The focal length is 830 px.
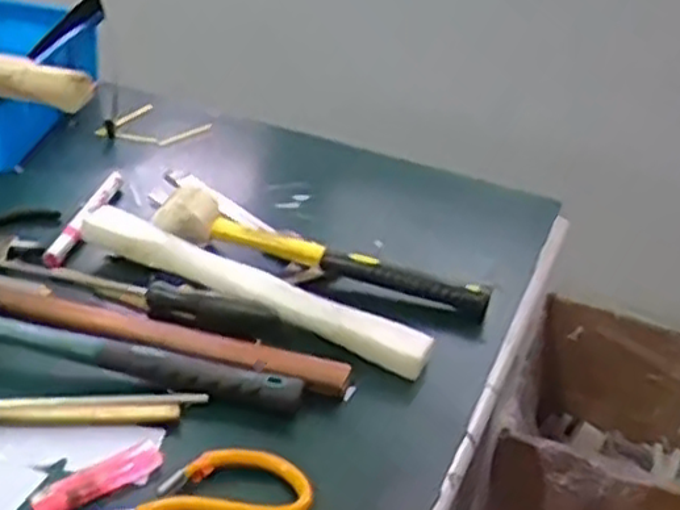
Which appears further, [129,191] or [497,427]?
[497,427]

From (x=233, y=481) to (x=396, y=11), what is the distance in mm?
1090

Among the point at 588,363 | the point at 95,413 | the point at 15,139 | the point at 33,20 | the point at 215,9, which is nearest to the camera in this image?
the point at 95,413

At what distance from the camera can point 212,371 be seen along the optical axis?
0.557 m

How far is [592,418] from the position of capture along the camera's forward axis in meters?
1.446

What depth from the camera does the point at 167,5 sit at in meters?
1.613

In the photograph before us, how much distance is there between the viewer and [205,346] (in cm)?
59.0

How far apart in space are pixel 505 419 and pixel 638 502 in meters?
0.176

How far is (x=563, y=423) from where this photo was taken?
141.5 cm

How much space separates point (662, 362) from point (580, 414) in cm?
20.9

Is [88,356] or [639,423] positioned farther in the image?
[639,423]

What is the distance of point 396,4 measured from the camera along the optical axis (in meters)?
1.408

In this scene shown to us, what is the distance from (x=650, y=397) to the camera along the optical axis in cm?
134.8

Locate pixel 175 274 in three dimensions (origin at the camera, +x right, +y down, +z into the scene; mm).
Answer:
(-131, 15, 657)

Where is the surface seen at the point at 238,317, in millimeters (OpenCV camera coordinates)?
(-77, 47, 621)

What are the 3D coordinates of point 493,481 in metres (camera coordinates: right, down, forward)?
(0.183, 0.270, 0.989)

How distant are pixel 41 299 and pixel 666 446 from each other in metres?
1.119

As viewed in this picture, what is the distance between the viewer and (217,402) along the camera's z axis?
1.802 feet

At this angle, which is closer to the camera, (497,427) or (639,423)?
(497,427)

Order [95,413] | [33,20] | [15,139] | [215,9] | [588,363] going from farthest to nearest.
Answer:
1. [215,9]
2. [588,363]
3. [33,20]
4. [15,139]
5. [95,413]

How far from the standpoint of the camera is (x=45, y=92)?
0.729 m

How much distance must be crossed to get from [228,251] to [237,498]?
0.259 metres

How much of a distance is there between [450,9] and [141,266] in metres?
0.817
